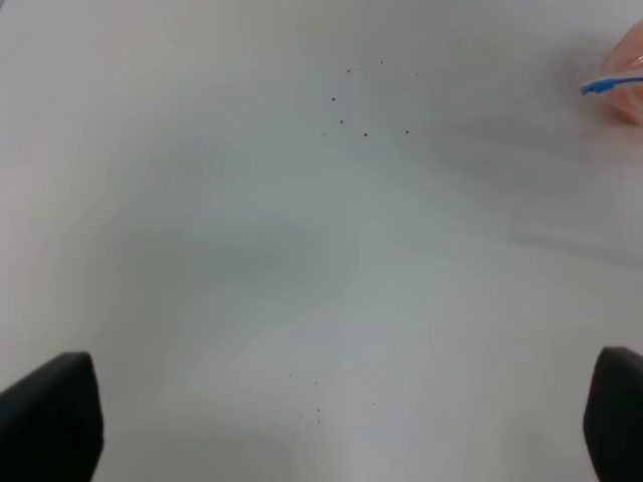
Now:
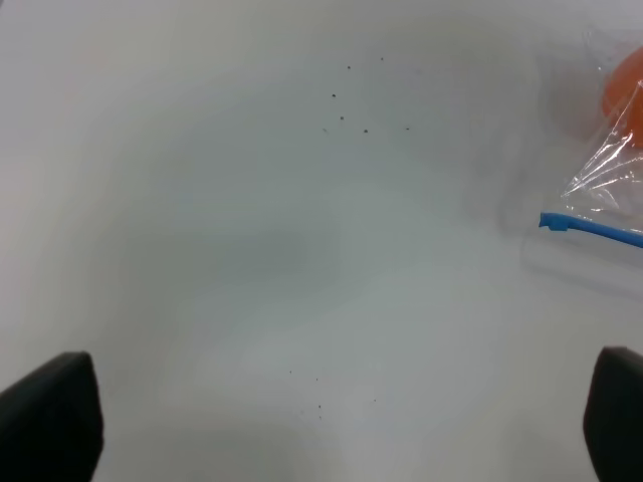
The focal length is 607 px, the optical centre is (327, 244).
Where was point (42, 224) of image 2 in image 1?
[43, 226]
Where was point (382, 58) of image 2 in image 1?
[382, 62]
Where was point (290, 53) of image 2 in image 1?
[291, 57]
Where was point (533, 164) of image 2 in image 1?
[533, 167]
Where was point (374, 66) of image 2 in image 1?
[374, 70]
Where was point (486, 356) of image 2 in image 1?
[486, 359]
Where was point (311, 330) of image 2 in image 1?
[311, 332]
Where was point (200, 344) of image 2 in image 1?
[200, 346]
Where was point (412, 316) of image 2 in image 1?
[412, 318]
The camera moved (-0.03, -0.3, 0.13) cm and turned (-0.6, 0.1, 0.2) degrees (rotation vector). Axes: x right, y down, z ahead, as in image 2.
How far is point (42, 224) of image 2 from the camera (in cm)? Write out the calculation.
Match in image 1: (43, 226)
Lens distortion: small
Without the rotation = (43, 226) rotated by (0.6, -0.1, -0.2) degrees = (42, 221)
Parallax in y = 221 − 224 = -3 px, too small to triangulate
Depth ≈ 42.5 cm
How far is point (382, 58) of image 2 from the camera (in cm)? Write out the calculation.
Match in image 1: (382, 62)
Lens distortion: small
Without the rotation = (382, 62) rotated by (0.6, -0.1, -0.2) degrees = (380, 55)
Parallax in y = 55 − 58 = -3 px, too small to triangulate
Depth ≈ 51.3 cm
